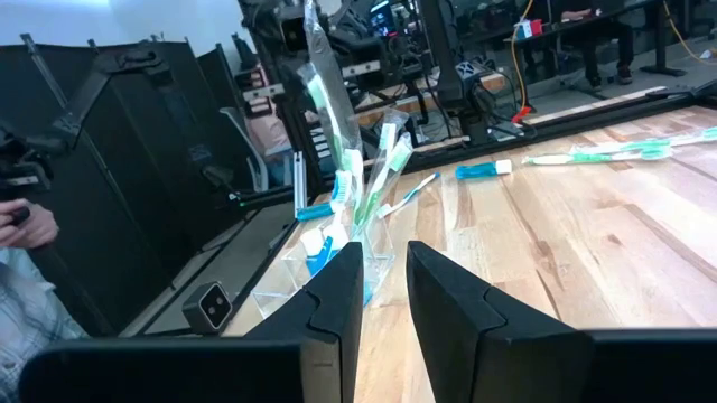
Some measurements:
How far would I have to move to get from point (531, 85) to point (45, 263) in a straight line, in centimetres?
roughly 454.8 centimetres
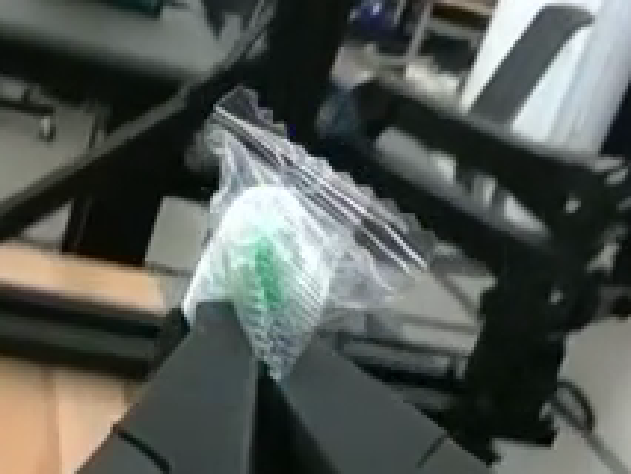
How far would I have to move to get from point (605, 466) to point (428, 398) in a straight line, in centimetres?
roughly 219.1 centimetres
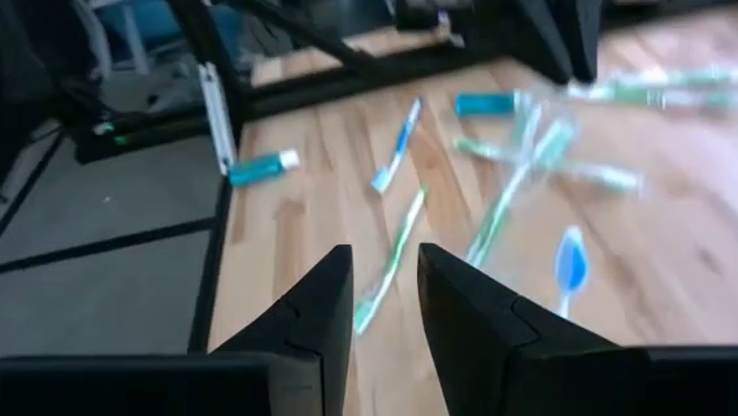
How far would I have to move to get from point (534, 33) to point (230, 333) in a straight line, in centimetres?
roughly 35.4 centimetres
